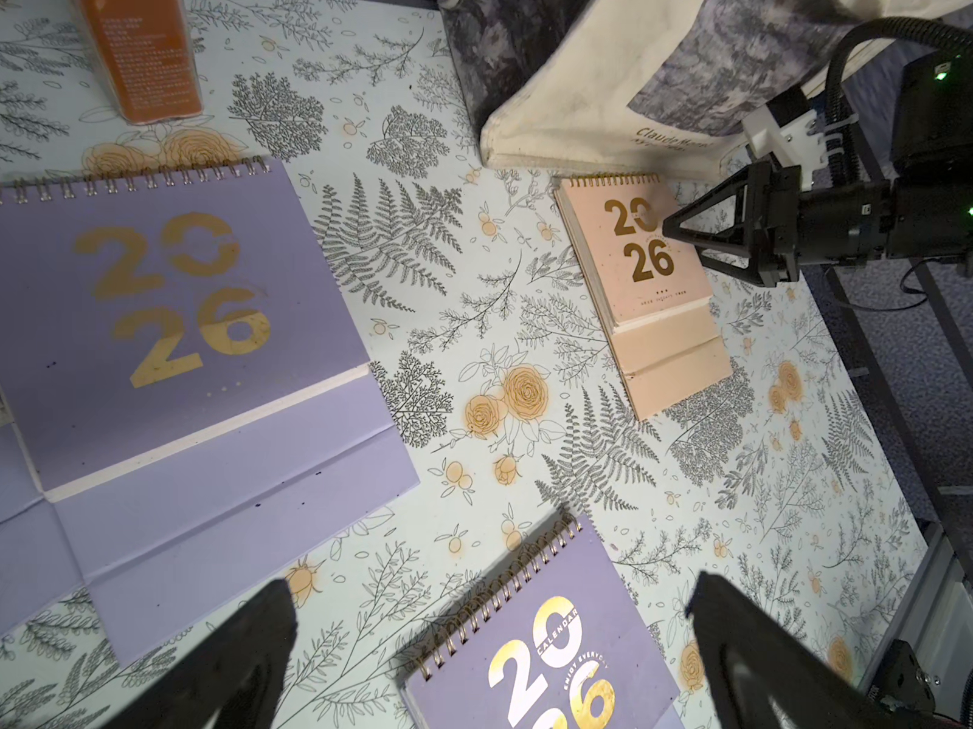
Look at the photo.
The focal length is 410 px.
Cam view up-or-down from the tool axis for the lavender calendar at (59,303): Up
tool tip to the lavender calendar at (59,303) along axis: 12 centimetres
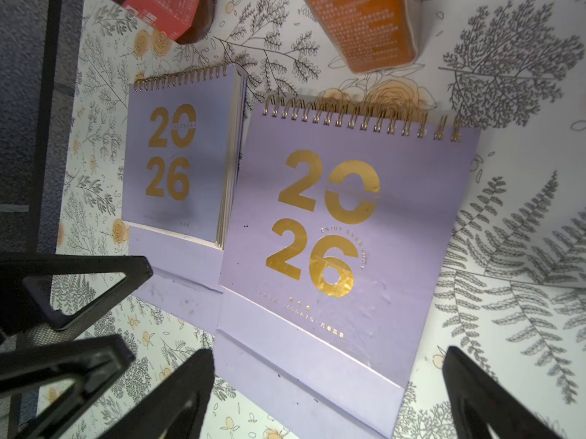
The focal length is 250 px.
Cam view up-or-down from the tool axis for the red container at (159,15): Up
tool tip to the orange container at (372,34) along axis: 9 centimetres
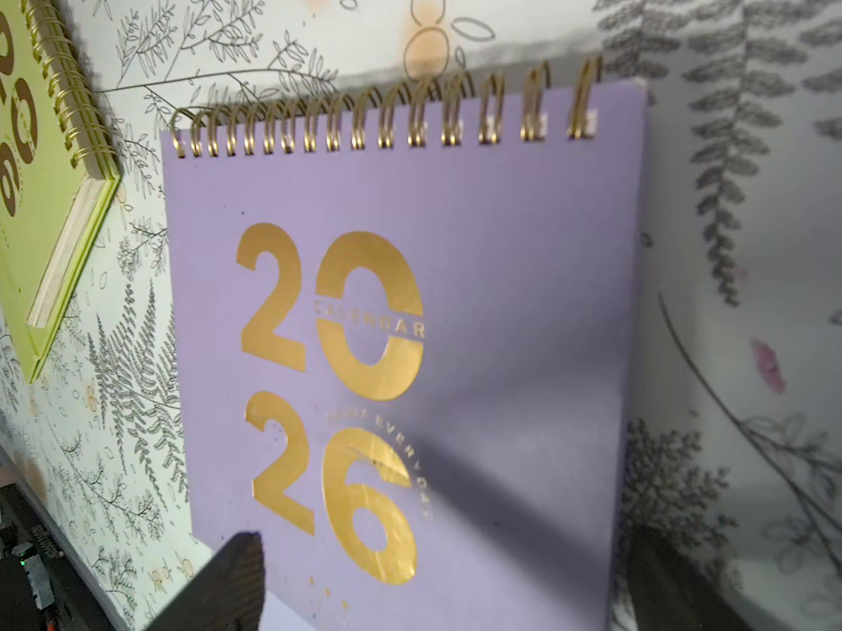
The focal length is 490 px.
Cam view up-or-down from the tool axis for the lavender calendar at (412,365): Up
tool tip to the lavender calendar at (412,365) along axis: 3 centimetres
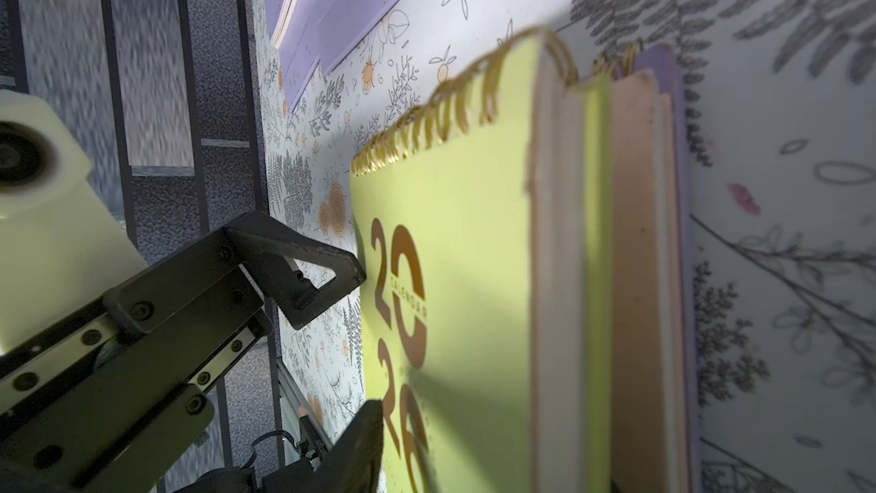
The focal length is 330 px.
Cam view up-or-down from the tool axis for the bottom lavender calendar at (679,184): Up
